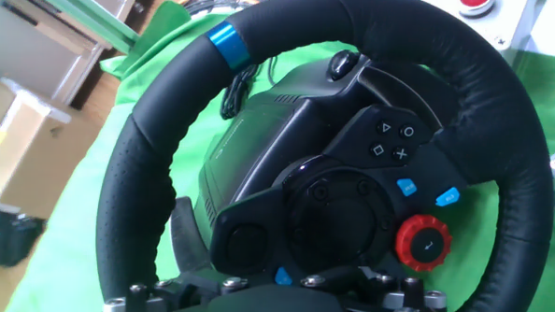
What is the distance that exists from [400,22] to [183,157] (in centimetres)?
37.1

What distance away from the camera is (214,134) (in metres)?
0.525

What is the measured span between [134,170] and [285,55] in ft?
1.117

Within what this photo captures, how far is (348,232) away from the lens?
0.259 metres

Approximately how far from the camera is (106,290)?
214 mm

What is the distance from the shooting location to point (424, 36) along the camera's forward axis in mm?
231

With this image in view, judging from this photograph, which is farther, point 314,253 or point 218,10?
point 218,10

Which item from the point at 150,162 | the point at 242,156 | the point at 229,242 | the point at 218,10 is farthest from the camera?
the point at 218,10

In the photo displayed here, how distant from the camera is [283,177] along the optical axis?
0.896 ft

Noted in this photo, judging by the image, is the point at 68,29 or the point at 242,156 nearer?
the point at 242,156

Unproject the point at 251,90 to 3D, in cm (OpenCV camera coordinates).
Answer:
(-3.2, -8.2, 52.4)

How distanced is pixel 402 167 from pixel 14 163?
1583 mm

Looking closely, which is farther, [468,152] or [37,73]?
[37,73]

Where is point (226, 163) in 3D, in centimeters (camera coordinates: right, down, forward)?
(-4.4, 0.6, 36.7)

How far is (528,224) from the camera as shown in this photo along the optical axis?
0.265 meters

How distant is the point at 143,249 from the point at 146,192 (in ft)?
0.099

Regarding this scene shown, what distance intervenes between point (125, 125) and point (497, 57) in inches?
8.27

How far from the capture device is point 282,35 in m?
0.214

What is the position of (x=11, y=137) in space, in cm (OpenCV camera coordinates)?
(-96.1, -6.6, 154.0)

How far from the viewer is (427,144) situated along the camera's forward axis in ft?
0.842

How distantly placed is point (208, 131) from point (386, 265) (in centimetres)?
32.2

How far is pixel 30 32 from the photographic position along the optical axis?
1.740m

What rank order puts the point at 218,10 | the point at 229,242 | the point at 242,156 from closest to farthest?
the point at 229,242, the point at 242,156, the point at 218,10
